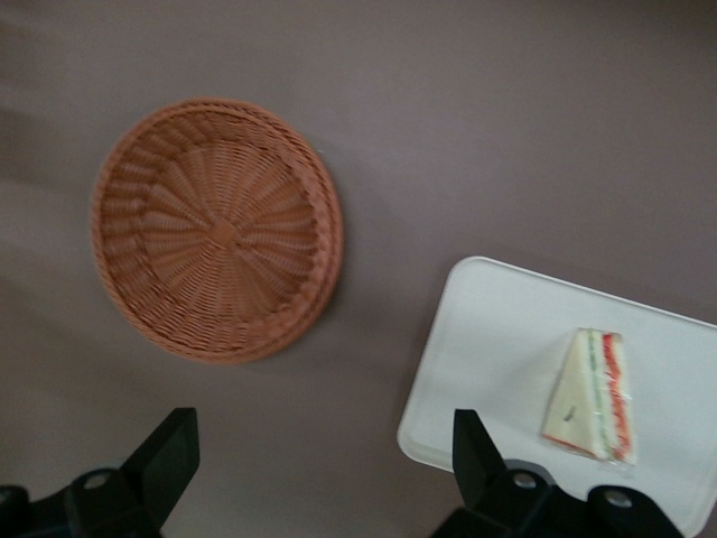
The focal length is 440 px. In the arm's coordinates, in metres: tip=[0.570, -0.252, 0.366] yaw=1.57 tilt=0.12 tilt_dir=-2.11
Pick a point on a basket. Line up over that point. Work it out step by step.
Basket: at (217, 232)
Spot straight below the gripper: (381, 286)
Offset right in the image ~ -0.194 m
Offset up in the image ~ 0.067 m
Image right, in the arm's axes = (cos(yaw), sin(yaw)) = (cos(1.57), sin(1.57)) = (0.001, 1.000)
Image up, in the arm's axes = (-sin(yaw), cos(yaw)) = (-1.000, 0.001)
Move = offset right * image right + offset up * image up = -0.194 * (0.001, 1.000) + 0.067 * (-1.000, 0.001) = (-0.067, -0.194) m
Target = tip + move = (0.570, -0.252) + (-0.067, -0.194) = (0.503, -0.446) m
Length of the move = sqrt((-0.067)**2 + (-0.194)**2) = 0.205 m
Already lined up (within 0.02 m)? 0.205 >= 0.02, so no
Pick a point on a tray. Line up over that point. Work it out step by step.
Tray: at (506, 322)
Spot straight below the gripper: (381, 286)
Offset right in the image ~ 0.148 m
Offset up in the image ~ -0.041 m
Image right, in the arm's axes = (cos(yaw), sin(yaw)) = (cos(1.57), sin(1.57)) = (0.001, 1.000)
Image up, in the arm's axes = (-sin(yaw), cos(yaw)) = (-1.000, 0.001)
Move = offset right * image right + offset up * image up = 0.148 * (0.001, 1.000) + (-0.041) * (-1.000, 0.001) = (0.041, 0.148) m
Target = tip + move = (0.570, -0.252) + (0.041, 0.148) = (0.611, -0.104) m
Length of the move = sqrt(0.041**2 + 0.148**2) = 0.154 m
Already lined up (within 0.02 m)? 0.154 >= 0.02, so no
